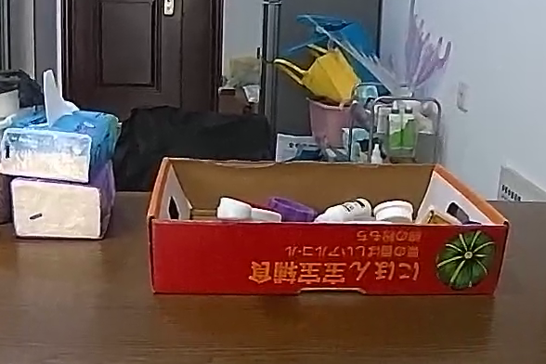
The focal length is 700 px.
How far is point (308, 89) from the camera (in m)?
3.012
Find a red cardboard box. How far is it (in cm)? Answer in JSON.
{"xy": [199, 253], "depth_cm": 60.0}
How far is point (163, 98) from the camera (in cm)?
499.5
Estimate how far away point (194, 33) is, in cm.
486.7
